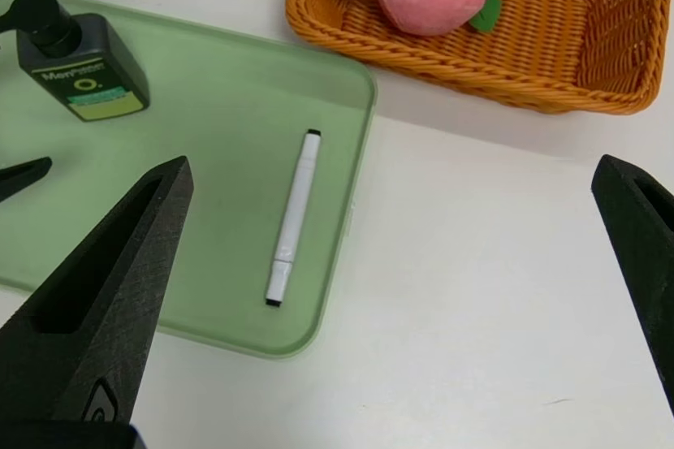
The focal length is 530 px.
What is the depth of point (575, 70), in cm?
48.9
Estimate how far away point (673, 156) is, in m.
0.480
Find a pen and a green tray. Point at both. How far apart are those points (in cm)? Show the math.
Pen: at (310, 146), depth ≈ 45.3 cm
Green tray: at (245, 89), depth ≈ 48.1 cm
Offset across the image ≈ 8.2 cm
Depth offset = 48.1 − 45.3 = 2.8 cm
Distance = √(offset across the image² + depth offset²) = √(8.2² + 2.8²) = 8.7 cm
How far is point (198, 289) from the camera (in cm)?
43.0
